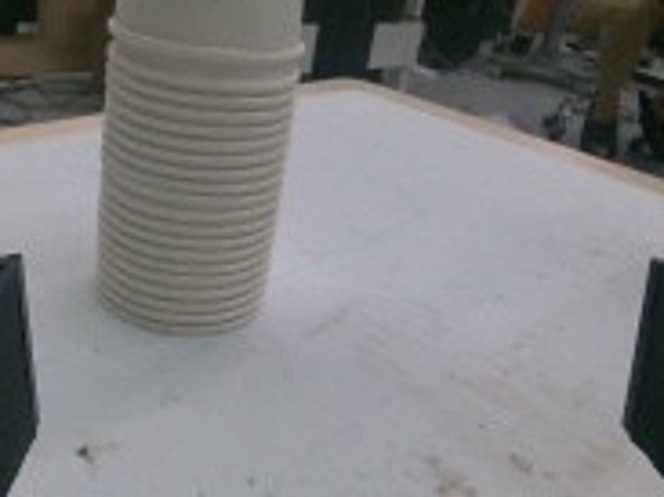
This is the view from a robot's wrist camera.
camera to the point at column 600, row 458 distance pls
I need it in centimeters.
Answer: I'd estimate 28.4 centimeters.
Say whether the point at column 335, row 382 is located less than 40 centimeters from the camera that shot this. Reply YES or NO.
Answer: YES
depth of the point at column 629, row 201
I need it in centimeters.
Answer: Depth: 57.4 centimeters.
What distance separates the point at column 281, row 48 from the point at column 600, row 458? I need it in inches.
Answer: Roughly 7.2 inches.
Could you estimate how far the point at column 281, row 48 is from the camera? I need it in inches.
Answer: It's 11.0 inches away.
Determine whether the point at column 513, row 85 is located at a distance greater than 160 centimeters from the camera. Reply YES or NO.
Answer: YES
